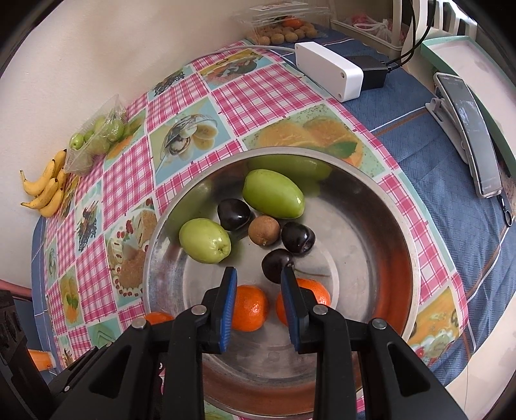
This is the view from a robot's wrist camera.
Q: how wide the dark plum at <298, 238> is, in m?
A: 0.027 metres
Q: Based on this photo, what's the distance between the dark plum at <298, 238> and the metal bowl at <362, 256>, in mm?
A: 59 millimetres
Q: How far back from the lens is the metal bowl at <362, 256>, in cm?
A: 14.6 centimetres
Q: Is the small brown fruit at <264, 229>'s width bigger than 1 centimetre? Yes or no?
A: Yes
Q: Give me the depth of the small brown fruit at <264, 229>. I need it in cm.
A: 15.4 centimetres
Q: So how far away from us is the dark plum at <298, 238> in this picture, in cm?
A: 14.5 centimetres
